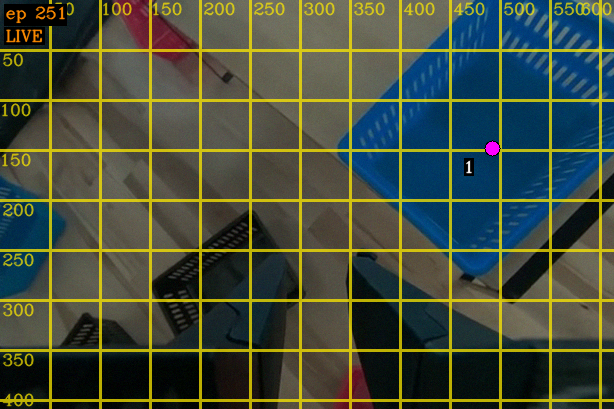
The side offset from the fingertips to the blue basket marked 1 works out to 138 mm to the right.
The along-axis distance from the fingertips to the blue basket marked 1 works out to 163 mm.
